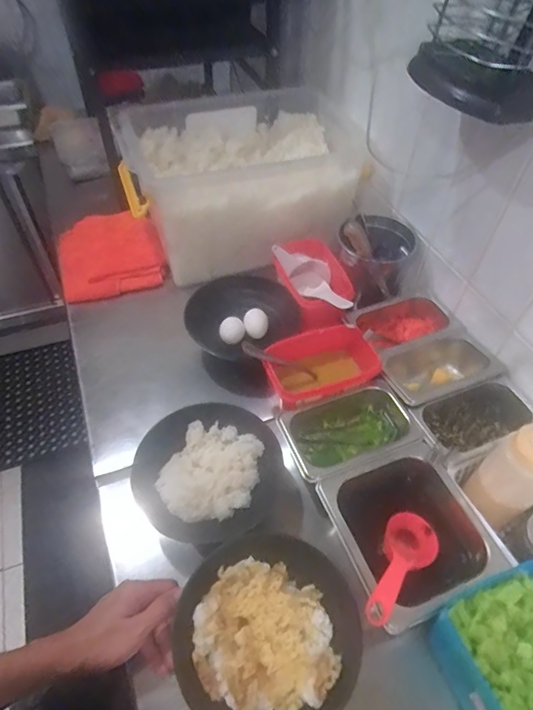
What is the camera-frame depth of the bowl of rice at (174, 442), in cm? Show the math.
Edge pixels: (130, 474), (280, 474)
Physical size across the view: about 19.2 cm
Apparent size = 280 - 130 = 150 px
Focal length: about 450 px
Depth = focal length * physical size / apparent size = 450 * 19.2 / 150 = 57.6 cm
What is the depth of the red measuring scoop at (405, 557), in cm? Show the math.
Edge pixels: (410, 512), (381, 627)
Physical size across the view: about 13.3 cm
Apparent size = sqrt((410 - 381)^2 + (627 - 512)^2) = 119 px
Depth = focal length * physical size / apparent size = 450 * 13.3 / 119 = 50.3 cm
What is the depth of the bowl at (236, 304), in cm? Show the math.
Edge pixels: (183, 318), (301, 318)
Physical size across the view: about 19.8 cm
Apparent size = 301 - 183 = 118 px
Depth = focal length * physical size / apparent size = 450 * 19.8 / 118 = 75.5 cm
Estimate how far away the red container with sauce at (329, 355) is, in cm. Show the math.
Edge pixels: (268, 381), (371, 345)
Physical size across the view: about 16.1 cm
Apparent size = sqrt((371 - 268)^2 + (381 - 345)^2) = 109 px
Depth = focal length * physical size / apparent size = 450 * 16.1 / 109 = 66.5 cm
